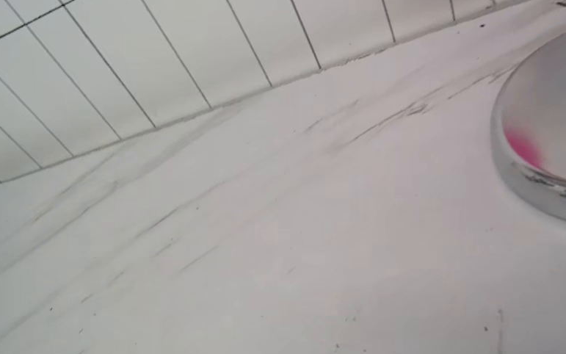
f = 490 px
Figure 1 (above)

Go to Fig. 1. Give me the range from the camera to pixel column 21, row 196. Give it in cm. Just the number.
62.0
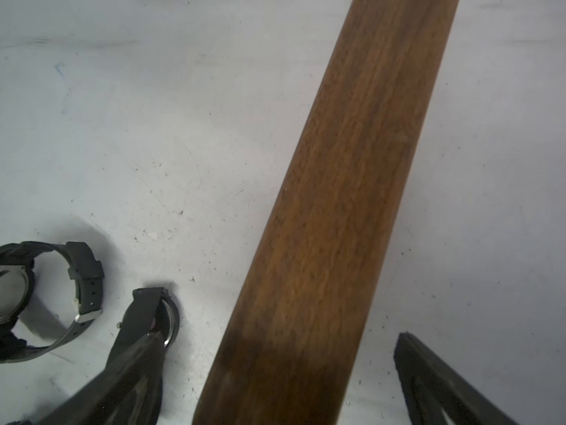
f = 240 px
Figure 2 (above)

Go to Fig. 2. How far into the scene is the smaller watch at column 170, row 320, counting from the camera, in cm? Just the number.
16.4
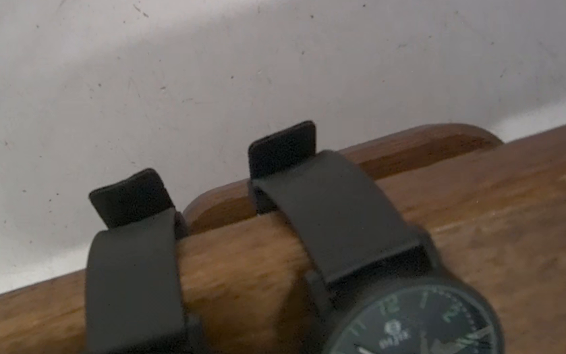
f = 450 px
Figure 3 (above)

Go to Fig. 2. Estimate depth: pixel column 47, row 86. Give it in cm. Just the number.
22.3
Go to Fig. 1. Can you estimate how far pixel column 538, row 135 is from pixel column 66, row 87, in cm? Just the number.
47.0
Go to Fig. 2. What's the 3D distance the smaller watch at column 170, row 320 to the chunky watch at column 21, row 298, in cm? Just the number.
11.8
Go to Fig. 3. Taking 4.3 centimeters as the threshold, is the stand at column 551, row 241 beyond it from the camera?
yes
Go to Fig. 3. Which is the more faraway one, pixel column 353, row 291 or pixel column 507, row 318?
pixel column 507, row 318
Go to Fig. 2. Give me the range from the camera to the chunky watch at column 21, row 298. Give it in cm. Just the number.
17.3
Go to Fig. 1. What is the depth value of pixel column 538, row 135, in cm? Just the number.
29.5
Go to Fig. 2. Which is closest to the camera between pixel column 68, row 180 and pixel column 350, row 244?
pixel column 350, row 244
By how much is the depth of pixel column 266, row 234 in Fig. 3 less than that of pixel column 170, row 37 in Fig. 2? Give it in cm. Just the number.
12.9
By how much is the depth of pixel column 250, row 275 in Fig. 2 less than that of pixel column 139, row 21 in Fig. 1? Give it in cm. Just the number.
40.3
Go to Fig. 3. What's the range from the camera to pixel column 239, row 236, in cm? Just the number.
9.5
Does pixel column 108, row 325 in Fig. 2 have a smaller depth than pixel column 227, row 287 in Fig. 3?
no
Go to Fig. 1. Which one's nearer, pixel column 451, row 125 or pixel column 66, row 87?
pixel column 451, row 125
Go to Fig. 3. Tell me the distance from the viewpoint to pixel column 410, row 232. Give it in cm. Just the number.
9.1
